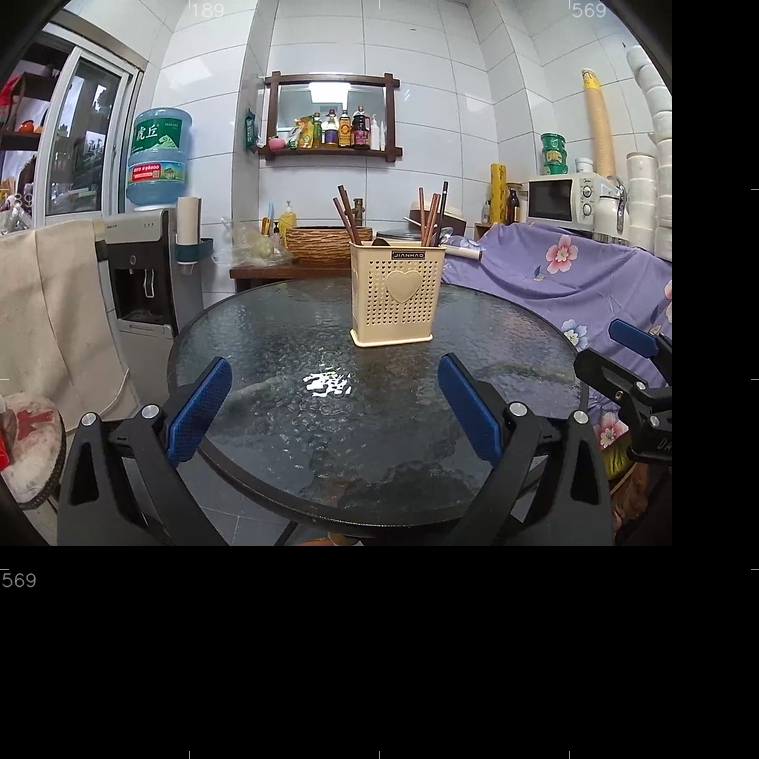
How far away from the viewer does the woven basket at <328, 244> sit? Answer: ~99.3 cm
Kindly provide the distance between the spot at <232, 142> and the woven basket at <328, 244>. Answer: ~60.0 cm
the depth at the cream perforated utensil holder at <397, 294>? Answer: ~37.7 cm
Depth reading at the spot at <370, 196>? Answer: ~136.5 cm
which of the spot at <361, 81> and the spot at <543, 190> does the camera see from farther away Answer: The spot at <361, 81>
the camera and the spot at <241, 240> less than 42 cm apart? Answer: No
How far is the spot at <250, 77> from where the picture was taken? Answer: ~92.1 cm
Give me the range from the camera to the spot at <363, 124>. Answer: ~116.1 cm
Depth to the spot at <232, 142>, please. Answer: ~89.9 cm
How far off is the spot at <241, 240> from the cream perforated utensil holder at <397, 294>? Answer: ~81.6 cm
